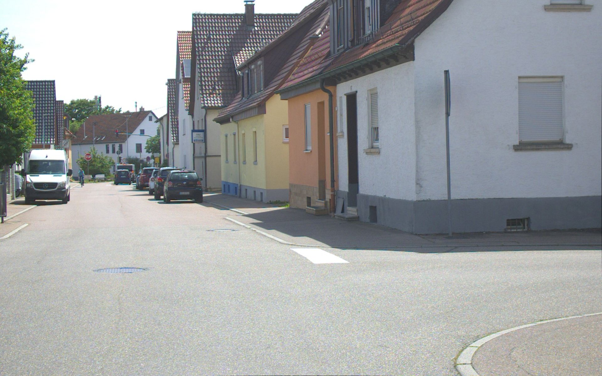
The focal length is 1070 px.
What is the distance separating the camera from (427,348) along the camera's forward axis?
9.25 meters

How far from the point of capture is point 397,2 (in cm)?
2592

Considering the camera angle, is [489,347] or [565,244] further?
[565,244]

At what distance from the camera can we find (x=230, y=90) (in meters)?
64.7

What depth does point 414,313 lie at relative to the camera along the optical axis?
36.5 feet

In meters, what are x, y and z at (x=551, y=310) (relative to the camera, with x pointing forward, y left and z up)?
(11.46, -2.69, -1.34)

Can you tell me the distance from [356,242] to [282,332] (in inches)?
425

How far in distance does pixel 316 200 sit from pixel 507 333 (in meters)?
22.6

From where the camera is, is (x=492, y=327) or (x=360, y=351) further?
(x=492, y=327)

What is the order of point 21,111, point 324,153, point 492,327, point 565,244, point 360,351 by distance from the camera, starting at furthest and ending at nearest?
point 21,111
point 324,153
point 565,244
point 492,327
point 360,351

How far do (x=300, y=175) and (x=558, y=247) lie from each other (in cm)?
2287

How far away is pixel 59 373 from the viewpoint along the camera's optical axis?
7861 mm

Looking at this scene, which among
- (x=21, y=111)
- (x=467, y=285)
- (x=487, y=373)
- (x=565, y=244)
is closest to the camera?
(x=487, y=373)

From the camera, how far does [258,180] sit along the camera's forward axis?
46.3 meters

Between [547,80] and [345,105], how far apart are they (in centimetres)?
760

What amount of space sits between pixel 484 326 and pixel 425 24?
12.1 metres

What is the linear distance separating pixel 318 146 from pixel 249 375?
24846 mm

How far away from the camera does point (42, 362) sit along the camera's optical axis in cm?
826

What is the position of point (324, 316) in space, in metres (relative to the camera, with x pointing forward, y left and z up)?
(10.93, -0.26, -1.34)

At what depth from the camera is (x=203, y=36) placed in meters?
69.3

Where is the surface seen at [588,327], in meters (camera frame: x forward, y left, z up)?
(10.22, -2.75, -1.35)

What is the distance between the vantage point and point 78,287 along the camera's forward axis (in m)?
13.4

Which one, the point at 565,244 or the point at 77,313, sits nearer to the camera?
the point at 77,313
